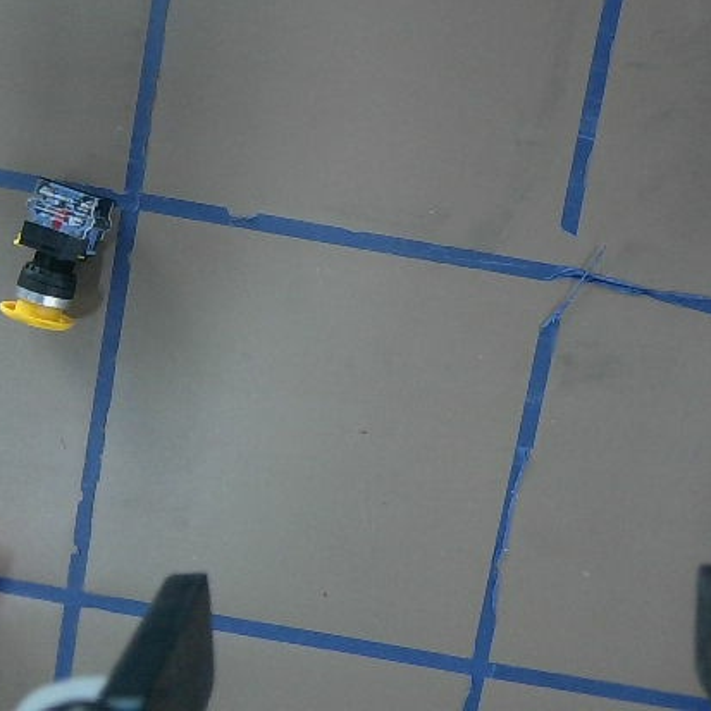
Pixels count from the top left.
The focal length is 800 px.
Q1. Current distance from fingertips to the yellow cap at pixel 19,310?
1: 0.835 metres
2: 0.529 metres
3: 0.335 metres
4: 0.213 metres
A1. 3

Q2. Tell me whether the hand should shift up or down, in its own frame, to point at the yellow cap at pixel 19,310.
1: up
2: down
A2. 1

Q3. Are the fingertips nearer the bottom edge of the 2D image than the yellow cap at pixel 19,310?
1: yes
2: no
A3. 1

